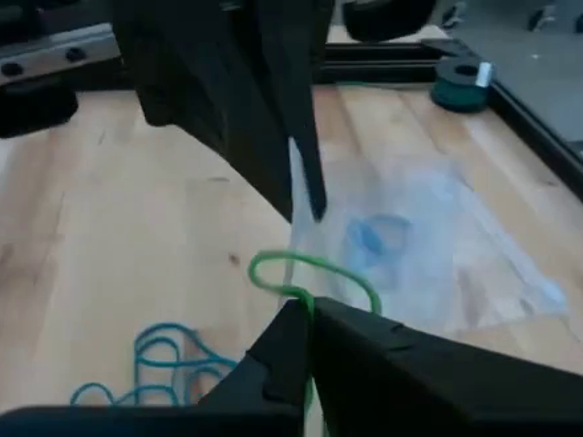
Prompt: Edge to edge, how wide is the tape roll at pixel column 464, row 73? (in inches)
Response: Around 2.1 in.

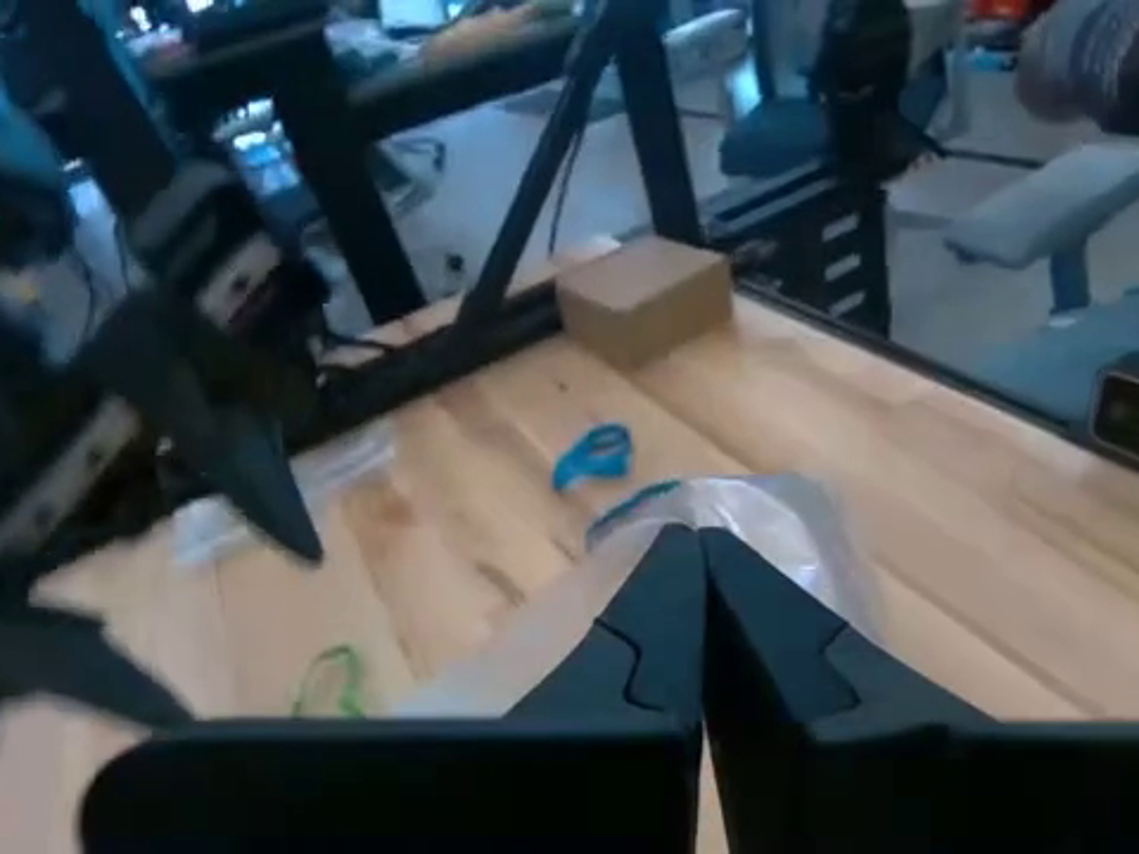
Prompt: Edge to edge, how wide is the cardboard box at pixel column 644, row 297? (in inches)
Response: Around 5.6 in.

